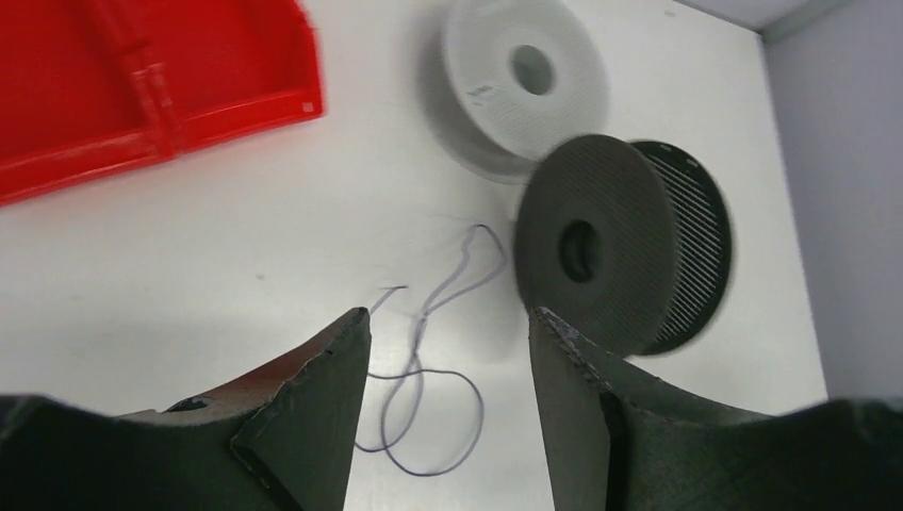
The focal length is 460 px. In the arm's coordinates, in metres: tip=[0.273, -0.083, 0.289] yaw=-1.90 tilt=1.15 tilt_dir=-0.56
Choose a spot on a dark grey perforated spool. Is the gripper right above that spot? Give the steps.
Dark grey perforated spool: pixel (701, 212)
Spot straight below the gripper: (310, 346)
Error right in the image ≈ 0.245 m
Error up in the image ≈ 0.097 m
Image right, in the arm's axes = (cos(yaw), sin(yaw)) = (cos(-1.90), sin(-1.90)) = (-0.323, -0.946)
Image up, in the arm's axes = (-sin(yaw), cos(yaw)) = (0.946, -0.323)
Move = error right × image right + error up × image up = 0.245 × (-0.323, -0.946) + 0.097 × (0.946, -0.323) = (0.013, -0.263) m
Goal = tip + move = (0.273, -0.083) + (0.013, -0.263) = (0.286, -0.346) m
Length of the move = √(0.013² + (-0.263)²) = 0.263 m
Lined up (within 0.02 m)? 0.263 ≥ 0.02, so no
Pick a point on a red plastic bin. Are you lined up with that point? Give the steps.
Red plastic bin: pixel (145, 79)
Spot straight below the gripper: (310, 346)
Error right in the image ≈ -0.131 m
Error up in the image ≈ 0.168 m
Image right, in the arm's axes = (cos(yaw), sin(yaw)) = (cos(-1.90), sin(-1.90)) = (-0.323, -0.946)
Image up, in the arm's axes = (-sin(yaw), cos(yaw)) = (0.946, -0.323)
Move = error right × image right + error up × image up = -0.131 × (-0.323, -0.946) + 0.168 × (0.946, -0.323) = (0.201, 0.070) m
Goal = tip + move = (0.273, -0.083) + (0.201, 0.070) = (0.474, -0.013) m
Length of the move = √(0.201² + 0.070²) = 0.213 m
Lined up (within 0.02 m)? 0.213 ≥ 0.02, so no
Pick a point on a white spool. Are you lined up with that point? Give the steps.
White spool: pixel (522, 59)
Spot straight below the gripper: (310, 346)
Error right in the image ≈ 0.179 m
Error up in the image ≈ 0.293 m
Image right, in the arm's axes = (cos(yaw), sin(yaw)) = (cos(-1.90), sin(-1.90)) = (-0.323, -0.946)
Image up, in the arm's axes = (-sin(yaw), cos(yaw)) = (0.946, -0.323)
Move = error right × image right + error up × image up = 0.179 × (-0.323, -0.946) + 0.293 × (0.946, -0.323) = (0.219, -0.264) m
Goal = tip + move = (0.273, -0.083) + (0.219, -0.264) = (0.492, -0.347) m
Length of the move = √(0.219² + (-0.264)²) = 0.343 m
Lined up (within 0.02 m)? 0.343 ≥ 0.02, so no
